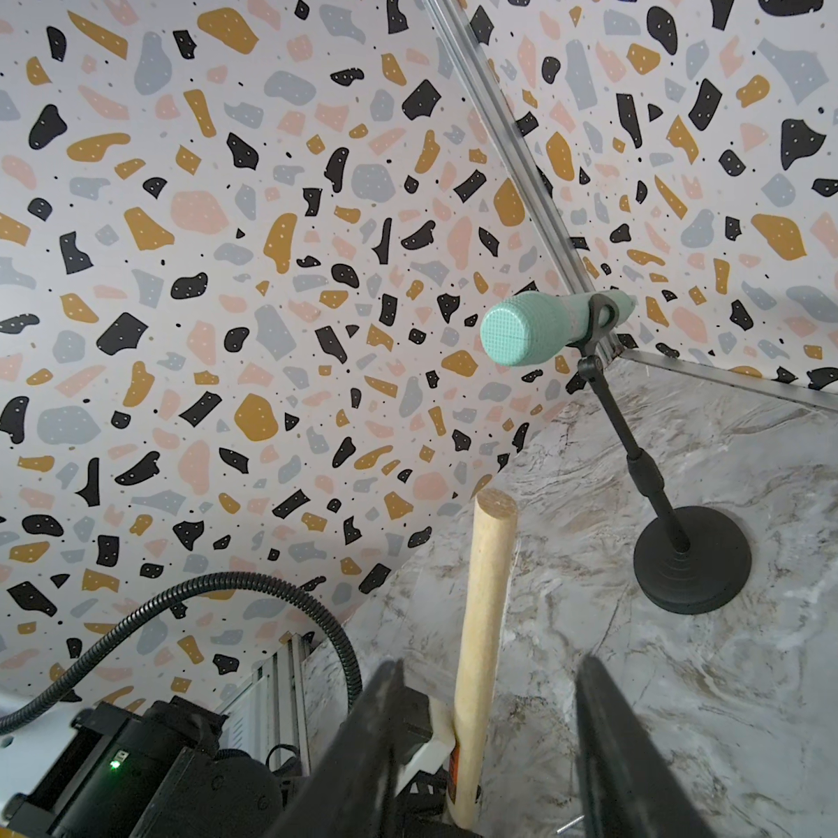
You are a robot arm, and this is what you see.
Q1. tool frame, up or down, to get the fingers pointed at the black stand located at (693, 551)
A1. Down.

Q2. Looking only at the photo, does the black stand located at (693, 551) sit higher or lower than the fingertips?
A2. Higher.

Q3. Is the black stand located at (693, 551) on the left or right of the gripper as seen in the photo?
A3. Right.

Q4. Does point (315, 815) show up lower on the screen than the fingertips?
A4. Yes.

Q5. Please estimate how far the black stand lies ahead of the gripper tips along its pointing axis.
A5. Roughly 31.1 cm.

